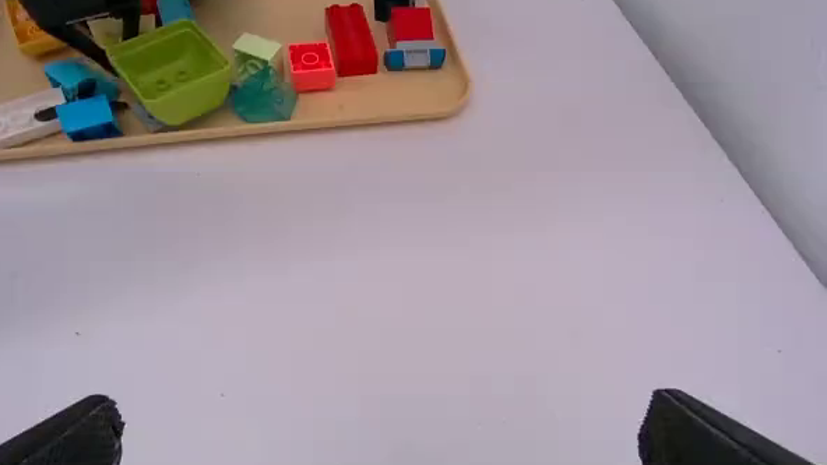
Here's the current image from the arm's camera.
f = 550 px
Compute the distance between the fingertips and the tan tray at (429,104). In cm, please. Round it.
36 cm
